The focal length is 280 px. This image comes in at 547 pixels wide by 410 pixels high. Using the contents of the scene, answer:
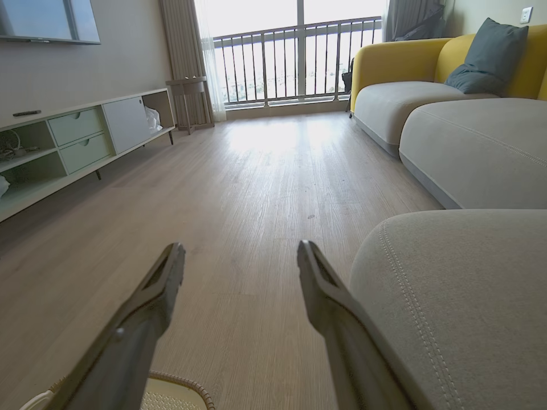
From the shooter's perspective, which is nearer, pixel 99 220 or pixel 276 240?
pixel 276 240

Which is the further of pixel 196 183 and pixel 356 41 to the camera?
pixel 356 41

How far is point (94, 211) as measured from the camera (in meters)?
1.379

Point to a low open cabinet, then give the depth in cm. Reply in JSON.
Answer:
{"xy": [45, 148], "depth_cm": 127.1}

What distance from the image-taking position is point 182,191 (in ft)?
5.077

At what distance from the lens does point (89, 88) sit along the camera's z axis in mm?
1938

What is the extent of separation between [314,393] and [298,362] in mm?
71

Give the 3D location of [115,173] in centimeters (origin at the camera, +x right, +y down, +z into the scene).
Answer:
(-115.6, -22.7, 194.3)

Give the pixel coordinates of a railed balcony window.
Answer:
[296, 57]

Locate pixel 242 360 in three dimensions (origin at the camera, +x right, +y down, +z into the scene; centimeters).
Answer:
(-7.0, 35.0, 62.9)

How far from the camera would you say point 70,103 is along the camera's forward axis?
5.747ft

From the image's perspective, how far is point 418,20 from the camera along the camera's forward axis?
9.954ft

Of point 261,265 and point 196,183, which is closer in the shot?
point 261,265

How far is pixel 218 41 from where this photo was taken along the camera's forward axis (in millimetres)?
3347

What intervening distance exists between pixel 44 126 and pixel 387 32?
336.4 cm

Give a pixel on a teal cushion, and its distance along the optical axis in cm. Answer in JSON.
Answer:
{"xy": [489, 57], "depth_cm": 156.2}

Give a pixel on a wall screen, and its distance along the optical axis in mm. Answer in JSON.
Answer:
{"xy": [5, 19], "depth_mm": 1254}

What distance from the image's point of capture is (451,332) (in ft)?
0.946

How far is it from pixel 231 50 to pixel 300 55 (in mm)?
834

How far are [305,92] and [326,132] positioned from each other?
53.60 inches

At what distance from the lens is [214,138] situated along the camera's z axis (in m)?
2.696
